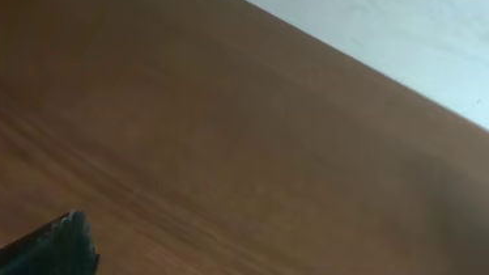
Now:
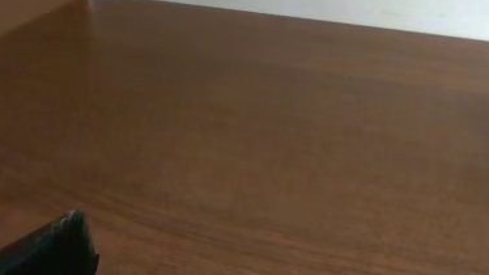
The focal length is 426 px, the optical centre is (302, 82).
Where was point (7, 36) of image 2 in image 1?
out of view
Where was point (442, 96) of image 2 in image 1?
[383, 137]
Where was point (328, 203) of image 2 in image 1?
[255, 203]
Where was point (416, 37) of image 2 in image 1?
[374, 74]
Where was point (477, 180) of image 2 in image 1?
[394, 224]
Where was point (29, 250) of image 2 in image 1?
on the gripper
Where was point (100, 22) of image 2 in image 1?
out of view
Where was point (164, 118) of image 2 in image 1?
[113, 64]
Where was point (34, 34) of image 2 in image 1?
out of view
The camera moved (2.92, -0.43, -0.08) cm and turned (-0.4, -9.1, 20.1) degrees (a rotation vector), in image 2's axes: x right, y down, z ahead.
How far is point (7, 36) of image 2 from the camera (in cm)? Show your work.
Match in image 1: out of view, so can't triangulate
Depth by eye ≈ 58.8 cm
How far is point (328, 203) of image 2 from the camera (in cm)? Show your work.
Match in image 1: (255, 203)
Lens distortion: small
Without the rotation = (255, 203) rotated by (0.4, 9.1, -20.1) degrees = (365, 197)
Parallax in x = 365 − 328 = 37 px
Pixels from centre = 365 − 302 = 63 px
Depth = (focal length × move right − pixels from centre × move ahead) ÷ parallax = (426 × 2.92 − 63 × (-0.08)) ÷ 37 = (1243.92 − (-5.04)) ÷ 37 = 1248.96 ÷ 37 = 33.8 cm
